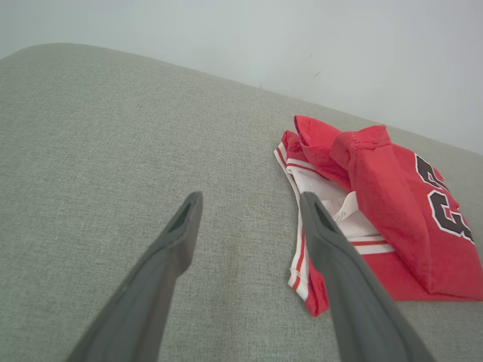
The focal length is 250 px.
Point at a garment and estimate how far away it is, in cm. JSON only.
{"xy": [377, 186], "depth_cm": 17.6}
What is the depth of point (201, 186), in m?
0.216
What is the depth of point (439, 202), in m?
0.221
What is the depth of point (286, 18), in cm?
49.0
